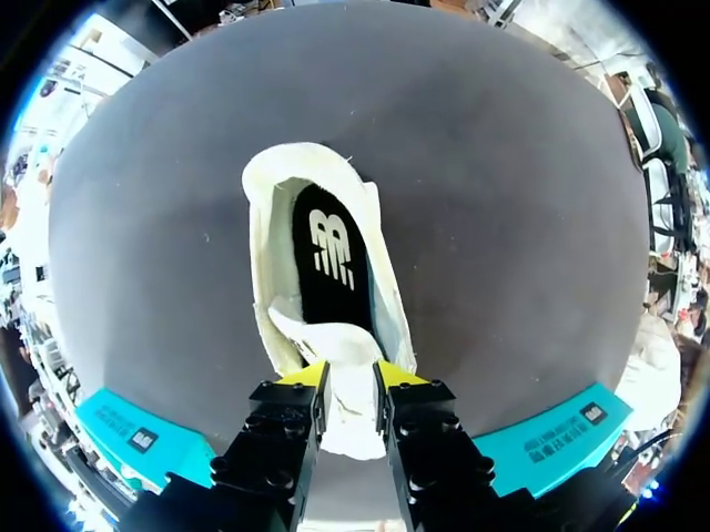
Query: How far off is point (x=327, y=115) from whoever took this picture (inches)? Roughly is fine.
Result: 7 in.
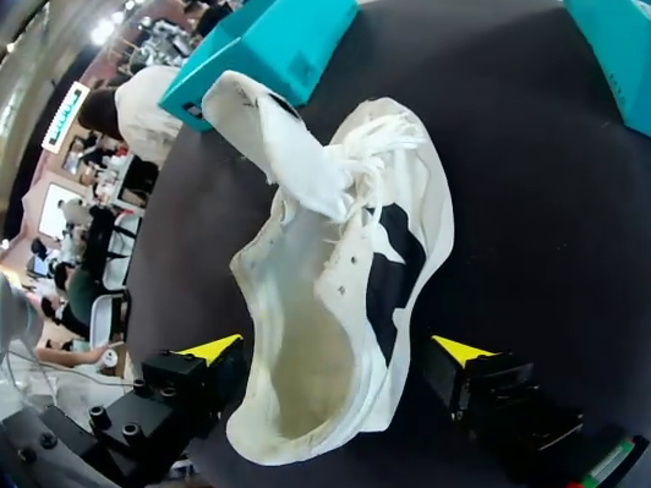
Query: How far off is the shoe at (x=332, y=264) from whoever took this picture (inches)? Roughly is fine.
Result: 4 in.
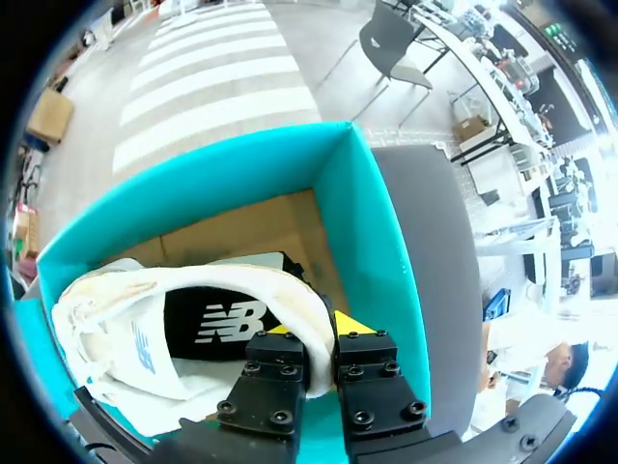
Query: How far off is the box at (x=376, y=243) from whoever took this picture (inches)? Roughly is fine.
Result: 6 in.
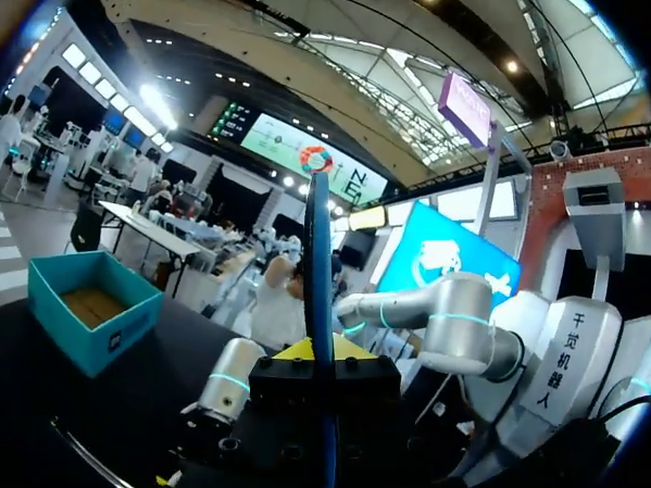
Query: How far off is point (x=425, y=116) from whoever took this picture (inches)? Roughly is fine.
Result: 183 in.
